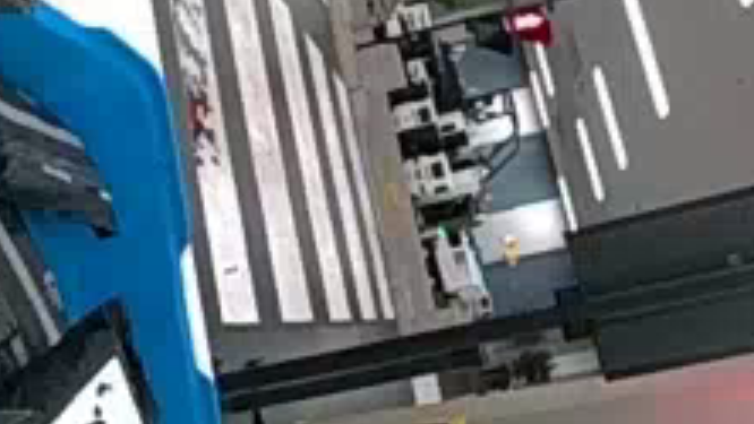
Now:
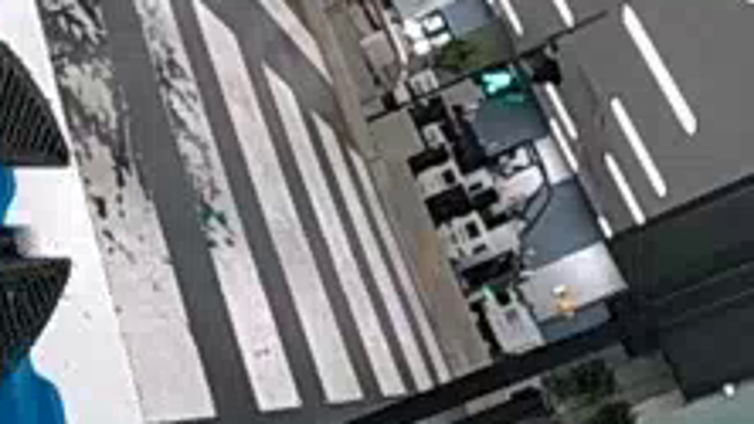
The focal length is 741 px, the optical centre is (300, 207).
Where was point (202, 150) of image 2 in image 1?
[200, 66]
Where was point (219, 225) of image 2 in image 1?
[207, 143]
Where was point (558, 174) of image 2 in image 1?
[528, 127]
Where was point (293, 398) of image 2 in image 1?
[253, 314]
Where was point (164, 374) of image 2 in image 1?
hidden
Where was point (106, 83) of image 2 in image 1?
out of view
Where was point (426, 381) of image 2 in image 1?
[370, 310]
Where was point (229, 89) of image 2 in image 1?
[231, 5]
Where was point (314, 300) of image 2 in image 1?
[282, 223]
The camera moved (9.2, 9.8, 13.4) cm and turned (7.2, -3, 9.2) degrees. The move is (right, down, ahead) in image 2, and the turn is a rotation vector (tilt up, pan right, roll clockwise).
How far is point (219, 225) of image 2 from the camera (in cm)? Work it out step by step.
In image 1: (207, 143)
Lens distortion: small
Without the rotation = (207, 143) rotated by (-7.2, 3, -9.2) degrees = (245, 248)
Disparity in x = 245 - 219 = 26 px
Pixels from centre = 245 - 300 = -55 px
Depth = (focal length * move right - pixels from centre * move ahead) / disparity = (741 * 9.2 - (-55) * 13.4) / 26 = (6817.2 - (-737)) / 26 = 7554.2 / 26 = 290.5 cm
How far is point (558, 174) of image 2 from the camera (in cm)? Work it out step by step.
In image 1: (528, 127)
Lens distortion: small
Without the rotation = (528, 127) rotated by (-7.2, 3, -9.2) degrees = (560, 181)
Disparity in y = 181 - 174 = 7 px, too small to triangulate
Depth ~ 794.7 cm
